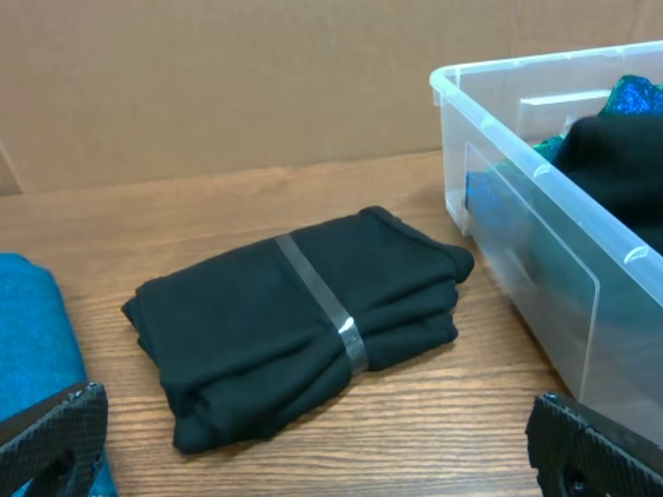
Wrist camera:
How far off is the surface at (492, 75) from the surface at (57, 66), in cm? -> My estimate is 50.4 cm.
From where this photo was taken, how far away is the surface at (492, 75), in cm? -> Maybe 41.5 cm.
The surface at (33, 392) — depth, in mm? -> I'd estimate 259 mm.
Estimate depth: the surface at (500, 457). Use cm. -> I'd estimate 24.9 cm.
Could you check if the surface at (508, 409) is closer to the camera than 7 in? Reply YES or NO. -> NO
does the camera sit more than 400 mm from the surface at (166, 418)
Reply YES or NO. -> NO
